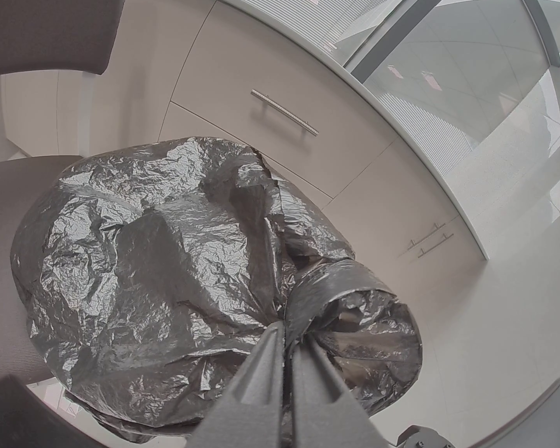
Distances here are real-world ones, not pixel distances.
distance between the point at (400, 187) and the point at (225, 129) = 44.6 centimeters.
the point at (428, 326) camera range = 74.6 centimeters.
further back: the point at (225, 129) or the point at (426, 297) = The point at (426, 297).
the point at (387, 259) depth value = 67.1 centimeters.
the point at (450, 131) depth value = 76.8 centimeters.
